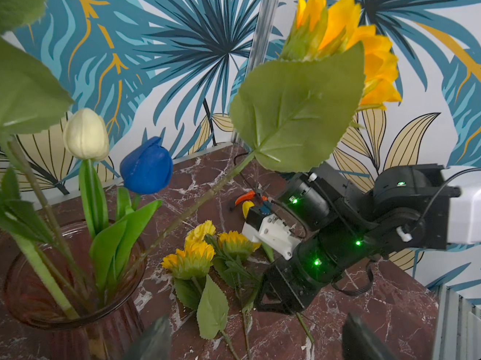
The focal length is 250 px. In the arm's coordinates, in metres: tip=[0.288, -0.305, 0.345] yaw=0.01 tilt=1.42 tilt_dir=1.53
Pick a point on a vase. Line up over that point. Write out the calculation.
Vase: pixel (76, 345)
Spot straight below the gripper: below the image
Error right in the image ≈ -0.118 m
Error up in the image ≈ 0.058 m
Image right, in the arm's axes = (cos(yaw), sin(yaw)) = (cos(0.01), sin(0.01)) = (1.000, 0.010)
Image up, in the arm's axes = (-sin(yaw), cos(yaw)) = (-0.010, 1.000)
Move = error right × image right + error up × image up = -0.118 × (1.000, 0.010) + 0.058 × (-0.010, 1.000) = (-0.119, 0.057) m
Goal = tip + move = (0.288, -0.305) + (-0.119, 0.057) = (0.169, -0.248) m
Distance to move = √((-0.119)² + 0.057²) = 0.132 m
Lined up before the move (within 0.02 m)? 0.132 ≥ 0.02, so no
